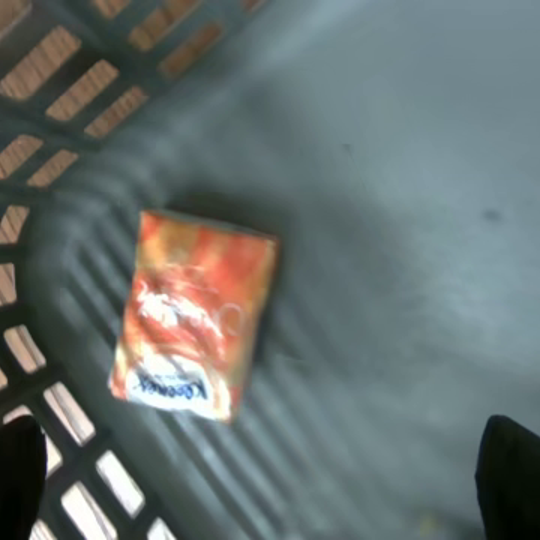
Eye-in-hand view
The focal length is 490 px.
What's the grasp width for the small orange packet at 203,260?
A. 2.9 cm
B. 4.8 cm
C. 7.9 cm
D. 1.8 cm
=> B
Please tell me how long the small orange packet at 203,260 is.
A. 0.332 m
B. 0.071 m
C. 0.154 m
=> B
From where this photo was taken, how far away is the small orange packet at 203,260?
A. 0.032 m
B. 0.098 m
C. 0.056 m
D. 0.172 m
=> D
